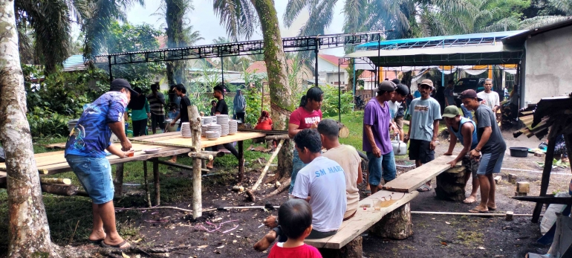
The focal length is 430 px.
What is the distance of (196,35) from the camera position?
164ft

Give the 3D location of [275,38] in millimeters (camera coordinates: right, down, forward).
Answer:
(-226, -1899, 8922)

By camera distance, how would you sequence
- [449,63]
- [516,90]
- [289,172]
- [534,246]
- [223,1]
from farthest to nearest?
[449,63] → [516,90] → [223,1] → [289,172] → [534,246]

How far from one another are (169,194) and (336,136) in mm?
4164

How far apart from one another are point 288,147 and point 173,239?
129 inches

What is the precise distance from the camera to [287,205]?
110 inches

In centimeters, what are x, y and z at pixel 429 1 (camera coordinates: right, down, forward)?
(851, -752, 2522)

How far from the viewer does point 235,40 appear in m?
14.2

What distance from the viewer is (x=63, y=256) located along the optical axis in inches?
162

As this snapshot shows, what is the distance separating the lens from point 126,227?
213 inches

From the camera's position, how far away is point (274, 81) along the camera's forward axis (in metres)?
8.82

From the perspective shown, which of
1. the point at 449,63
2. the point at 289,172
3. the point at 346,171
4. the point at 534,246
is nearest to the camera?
the point at 346,171

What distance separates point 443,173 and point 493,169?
37.6 inches

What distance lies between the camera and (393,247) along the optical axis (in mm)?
4992

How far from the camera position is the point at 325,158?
11.7 feet

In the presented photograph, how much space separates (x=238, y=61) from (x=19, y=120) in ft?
162

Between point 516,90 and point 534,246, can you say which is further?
point 516,90

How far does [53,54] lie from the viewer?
13.7 metres

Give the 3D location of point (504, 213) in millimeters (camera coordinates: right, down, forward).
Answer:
(3138, 1208, 6129)

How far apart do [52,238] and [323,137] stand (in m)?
3.48

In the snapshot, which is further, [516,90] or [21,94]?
[516,90]

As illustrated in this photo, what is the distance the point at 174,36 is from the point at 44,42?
8067 millimetres

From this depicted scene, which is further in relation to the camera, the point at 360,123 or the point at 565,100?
the point at 360,123
